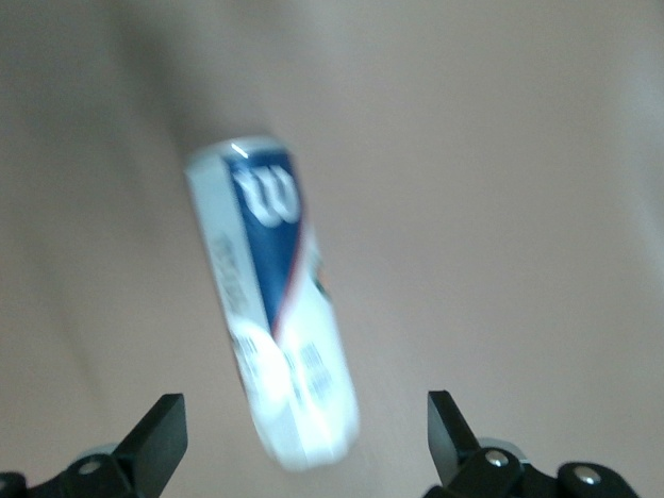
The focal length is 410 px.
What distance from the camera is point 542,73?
0.36m

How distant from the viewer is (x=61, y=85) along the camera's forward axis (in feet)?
0.98

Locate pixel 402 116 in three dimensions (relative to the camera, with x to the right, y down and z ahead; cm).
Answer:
(5.9, -11.0, 33.9)

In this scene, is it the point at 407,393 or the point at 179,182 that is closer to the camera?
the point at 179,182

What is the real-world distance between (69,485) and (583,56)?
1.483 feet

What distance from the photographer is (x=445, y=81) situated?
34.4 cm

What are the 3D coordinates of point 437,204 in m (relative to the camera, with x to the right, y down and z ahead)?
(0.089, -0.037, 0.345)

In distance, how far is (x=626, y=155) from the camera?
371 mm

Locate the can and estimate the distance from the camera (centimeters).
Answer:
[274,332], 25.9 centimeters

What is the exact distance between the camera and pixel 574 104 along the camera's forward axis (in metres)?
0.36

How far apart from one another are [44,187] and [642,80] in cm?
51.2

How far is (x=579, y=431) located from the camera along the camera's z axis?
371 mm

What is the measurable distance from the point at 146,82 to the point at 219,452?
0.958 ft

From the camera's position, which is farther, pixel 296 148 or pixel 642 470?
pixel 642 470

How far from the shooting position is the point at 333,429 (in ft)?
0.89

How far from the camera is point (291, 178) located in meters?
0.27

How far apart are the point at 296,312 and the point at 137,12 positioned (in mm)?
255

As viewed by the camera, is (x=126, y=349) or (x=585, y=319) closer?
(x=126, y=349)
